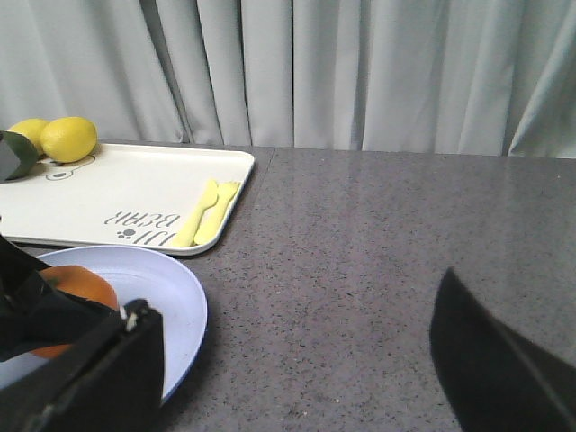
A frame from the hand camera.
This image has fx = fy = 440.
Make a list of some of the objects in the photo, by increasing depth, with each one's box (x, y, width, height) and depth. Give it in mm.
1. white plate: [0, 246, 207, 156]; 403 mm
2. yellow plastic utensil: [171, 179, 48, 69]; 489 mm
3. yellow plastic utensil: [194, 182, 45, 63]; 578 mm
4. white tray: [0, 143, 255, 113]; 589 mm
5. white curtain: [0, 0, 576, 158]; 639 mm
6. yellow lemon: [40, 117, 57, 46]; 643 mm
7. yellow lemon: [8, 118, 42, 37]; 654 mm

